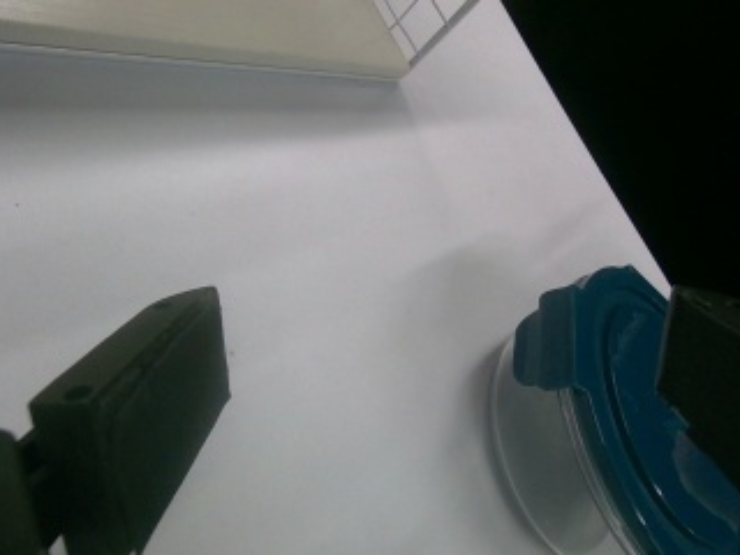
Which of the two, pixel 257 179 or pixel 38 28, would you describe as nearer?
pixel 38 28

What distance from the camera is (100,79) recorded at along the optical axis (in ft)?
0.618

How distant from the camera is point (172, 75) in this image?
210mm

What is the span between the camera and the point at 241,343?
181 mm

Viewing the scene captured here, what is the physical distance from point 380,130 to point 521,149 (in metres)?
0.163

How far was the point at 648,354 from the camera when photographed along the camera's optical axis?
0.738 feet

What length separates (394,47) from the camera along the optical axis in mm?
308

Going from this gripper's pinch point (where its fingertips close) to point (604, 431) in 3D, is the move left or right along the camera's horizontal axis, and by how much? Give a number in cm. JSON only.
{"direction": "right", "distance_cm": 7.2}

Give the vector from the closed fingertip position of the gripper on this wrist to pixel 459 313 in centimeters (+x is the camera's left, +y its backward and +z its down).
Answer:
(-3.2, -15.1, 1.1)

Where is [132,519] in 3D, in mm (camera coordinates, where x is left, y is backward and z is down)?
(30, -64, 31)

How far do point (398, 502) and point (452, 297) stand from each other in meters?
0.110

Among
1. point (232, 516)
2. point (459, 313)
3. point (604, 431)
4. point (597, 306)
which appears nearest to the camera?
point (232, 516)

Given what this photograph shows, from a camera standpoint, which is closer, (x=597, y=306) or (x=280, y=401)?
(x=280, y=401)

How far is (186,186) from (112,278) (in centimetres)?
4.8

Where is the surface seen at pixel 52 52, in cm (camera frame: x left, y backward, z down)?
(11.0, -17.9, -7.9)

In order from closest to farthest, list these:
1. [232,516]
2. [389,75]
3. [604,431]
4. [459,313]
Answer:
[232,516], [604,431], [459,313], [389,75]

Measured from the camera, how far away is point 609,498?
0.577 feet

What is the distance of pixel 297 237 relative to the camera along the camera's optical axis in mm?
217

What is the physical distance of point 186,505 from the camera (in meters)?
0.149

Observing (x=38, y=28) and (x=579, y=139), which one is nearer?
(x=38, y=28)

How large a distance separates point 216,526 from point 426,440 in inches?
3.72

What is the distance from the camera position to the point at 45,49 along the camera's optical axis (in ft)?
0.581

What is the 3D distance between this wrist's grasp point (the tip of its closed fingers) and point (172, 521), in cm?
10.0

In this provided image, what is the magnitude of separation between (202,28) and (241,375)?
0.480 feet

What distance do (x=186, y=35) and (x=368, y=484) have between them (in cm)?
19.2

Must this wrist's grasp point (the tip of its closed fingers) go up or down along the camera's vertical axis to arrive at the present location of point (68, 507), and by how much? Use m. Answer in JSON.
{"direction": "down", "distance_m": 0.020}

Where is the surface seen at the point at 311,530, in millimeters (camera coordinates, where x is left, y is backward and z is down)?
(20, -168, 85)
